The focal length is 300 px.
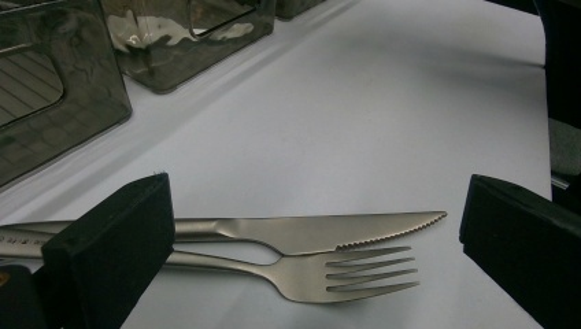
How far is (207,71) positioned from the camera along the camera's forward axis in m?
0.246

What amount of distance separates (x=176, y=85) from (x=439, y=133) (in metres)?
0.204

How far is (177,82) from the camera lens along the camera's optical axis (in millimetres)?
222

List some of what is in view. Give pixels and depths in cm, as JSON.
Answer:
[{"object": "fork", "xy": [329, 273], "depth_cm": 14.4}, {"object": "knife", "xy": [308, 229], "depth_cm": 15.8}]

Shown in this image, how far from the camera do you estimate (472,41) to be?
0.356 metres

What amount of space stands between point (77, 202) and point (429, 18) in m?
0.433

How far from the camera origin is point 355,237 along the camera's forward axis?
0.517ft

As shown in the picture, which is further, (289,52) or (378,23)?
(378,23)

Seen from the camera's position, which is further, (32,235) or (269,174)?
(269,174)

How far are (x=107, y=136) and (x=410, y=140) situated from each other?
207 mm

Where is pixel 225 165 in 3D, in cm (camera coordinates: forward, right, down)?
(18.3, -4.0, 0.0)

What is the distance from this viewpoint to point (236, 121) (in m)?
0.211

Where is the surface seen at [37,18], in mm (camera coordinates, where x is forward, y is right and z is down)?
(129, -110, -64)

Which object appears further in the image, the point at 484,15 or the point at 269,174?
the point at 484,15

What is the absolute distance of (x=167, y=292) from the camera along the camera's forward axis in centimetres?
13.0

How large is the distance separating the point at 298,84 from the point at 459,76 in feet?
0.558

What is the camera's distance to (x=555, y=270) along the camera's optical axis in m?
0.063

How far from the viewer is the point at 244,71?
25.4 centimetres
